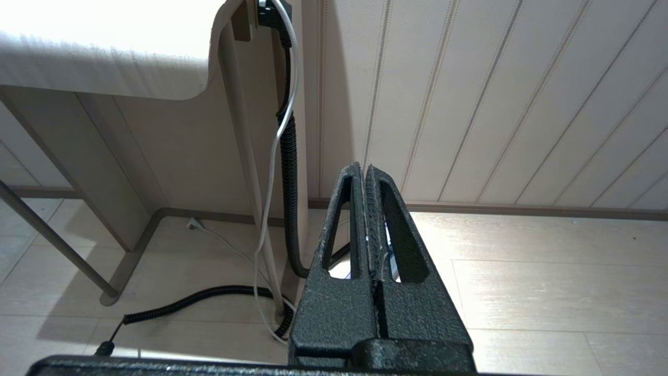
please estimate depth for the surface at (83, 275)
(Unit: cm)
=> It's roughly 88.6 cm from the lens.
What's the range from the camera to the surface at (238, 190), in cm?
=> About 96.8 cm from the camera.
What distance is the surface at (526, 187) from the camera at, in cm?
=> About 103.3 cm.
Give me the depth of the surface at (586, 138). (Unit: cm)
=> It's roughly 89.0 cm from the lens.
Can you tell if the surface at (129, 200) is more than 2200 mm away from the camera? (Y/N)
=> N
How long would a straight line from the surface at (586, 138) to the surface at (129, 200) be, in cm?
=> Straight line: 123.3 cm.
